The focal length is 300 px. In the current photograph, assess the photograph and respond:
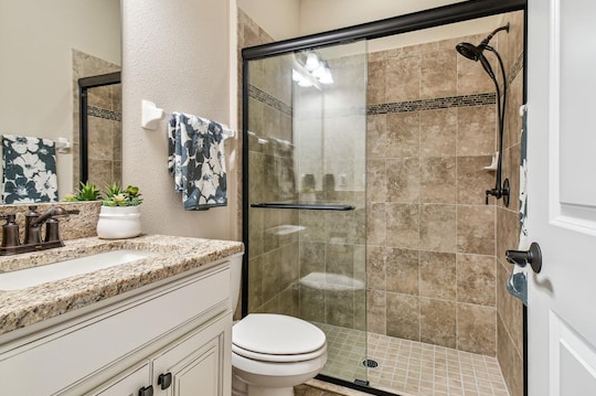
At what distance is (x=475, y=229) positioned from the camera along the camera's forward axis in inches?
81.6

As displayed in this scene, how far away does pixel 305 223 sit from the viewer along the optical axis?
2.04 metres

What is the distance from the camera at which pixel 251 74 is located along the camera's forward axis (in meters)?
1.88

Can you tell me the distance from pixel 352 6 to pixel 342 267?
2046mm

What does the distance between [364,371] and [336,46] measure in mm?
1862

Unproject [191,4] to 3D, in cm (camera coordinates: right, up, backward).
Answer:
(-54, 98, -152)

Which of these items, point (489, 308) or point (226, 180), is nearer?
point (226, 180)

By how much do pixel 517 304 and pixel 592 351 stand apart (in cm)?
126

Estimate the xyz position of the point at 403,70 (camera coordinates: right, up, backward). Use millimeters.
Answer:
(784, 953, -2221)

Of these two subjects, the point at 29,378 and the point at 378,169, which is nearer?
the point at 29,378

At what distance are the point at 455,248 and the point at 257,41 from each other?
1.97 metres

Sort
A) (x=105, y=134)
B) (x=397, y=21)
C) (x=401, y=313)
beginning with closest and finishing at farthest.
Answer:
(x=105, y=134), (x=397, y=21), (x=401, y=313)

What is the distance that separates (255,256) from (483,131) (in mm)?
1735

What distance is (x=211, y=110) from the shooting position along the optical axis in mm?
1686

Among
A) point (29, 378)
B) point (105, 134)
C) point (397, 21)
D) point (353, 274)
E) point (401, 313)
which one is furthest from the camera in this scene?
point (401, 313)

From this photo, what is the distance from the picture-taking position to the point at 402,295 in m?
2.27

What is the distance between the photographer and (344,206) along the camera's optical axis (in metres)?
1.86

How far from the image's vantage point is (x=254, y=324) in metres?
1.51

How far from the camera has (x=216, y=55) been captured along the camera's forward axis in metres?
1.72

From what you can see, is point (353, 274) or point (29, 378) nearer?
point (29, 378)

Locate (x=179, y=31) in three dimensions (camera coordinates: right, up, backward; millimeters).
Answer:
(-572, 806, -1455)

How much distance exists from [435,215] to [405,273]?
477mm

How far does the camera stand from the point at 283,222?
2051mm
